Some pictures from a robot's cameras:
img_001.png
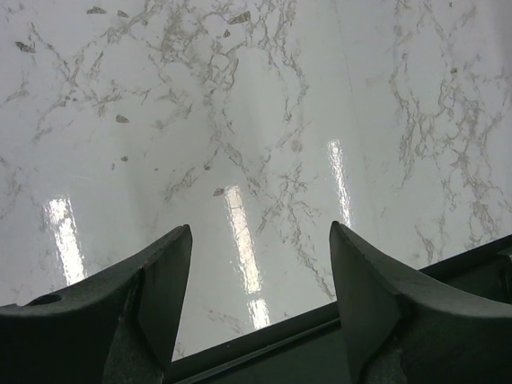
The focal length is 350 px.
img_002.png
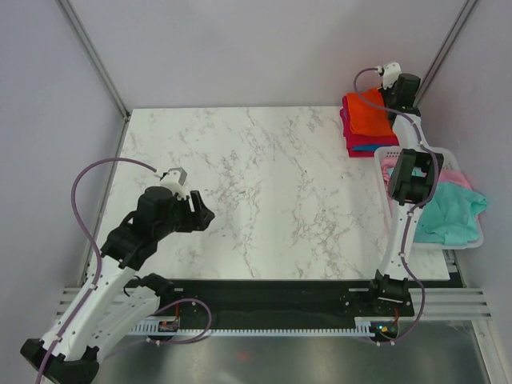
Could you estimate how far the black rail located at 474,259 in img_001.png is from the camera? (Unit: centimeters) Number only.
44.5
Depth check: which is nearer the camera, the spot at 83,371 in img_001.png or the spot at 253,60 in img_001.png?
spot at 83,371 in img_001.png
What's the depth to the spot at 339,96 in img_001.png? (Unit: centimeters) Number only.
37.3
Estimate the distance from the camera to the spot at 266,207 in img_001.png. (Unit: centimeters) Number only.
34.4
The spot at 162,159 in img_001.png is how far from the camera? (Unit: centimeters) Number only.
31.0
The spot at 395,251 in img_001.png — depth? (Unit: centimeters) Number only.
39.9
